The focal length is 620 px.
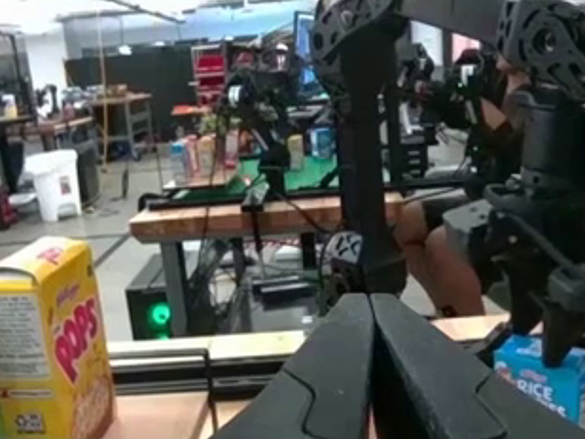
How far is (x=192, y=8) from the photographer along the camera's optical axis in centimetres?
515.9

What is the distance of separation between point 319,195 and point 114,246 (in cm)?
277.0

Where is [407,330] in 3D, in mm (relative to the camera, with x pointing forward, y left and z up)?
(88, -17, -16)

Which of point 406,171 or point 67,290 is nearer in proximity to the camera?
point 67,290

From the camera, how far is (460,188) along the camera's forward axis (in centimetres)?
196.4

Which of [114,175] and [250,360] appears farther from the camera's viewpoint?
[114,175]

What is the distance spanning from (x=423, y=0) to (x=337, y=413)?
53.1cm

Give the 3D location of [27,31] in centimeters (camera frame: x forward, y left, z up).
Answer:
(520.5, 222.0, 158.2)

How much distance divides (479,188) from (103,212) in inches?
152.25

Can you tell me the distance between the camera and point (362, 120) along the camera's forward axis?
0.64 m

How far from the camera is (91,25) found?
5.24 meters

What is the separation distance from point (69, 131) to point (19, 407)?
5376 millimetres

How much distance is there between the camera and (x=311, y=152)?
2.26 metres

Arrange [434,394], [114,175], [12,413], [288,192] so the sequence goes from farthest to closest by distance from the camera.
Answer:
[114,175] → [288,192] → [12,413] → [434,394]

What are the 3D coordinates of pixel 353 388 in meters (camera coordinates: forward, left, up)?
(0.069, -0.007, -0.019)

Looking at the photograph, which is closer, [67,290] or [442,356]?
[442,356]

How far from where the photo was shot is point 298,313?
2.42m

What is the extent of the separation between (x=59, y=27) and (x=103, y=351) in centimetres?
542.5

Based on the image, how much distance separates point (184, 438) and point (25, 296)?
0.447 feet

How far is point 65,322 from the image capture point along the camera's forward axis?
36.4 centimetres

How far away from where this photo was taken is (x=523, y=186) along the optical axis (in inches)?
18.56

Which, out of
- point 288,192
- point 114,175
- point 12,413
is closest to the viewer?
point 12,413

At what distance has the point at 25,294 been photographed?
33.5 centimetres
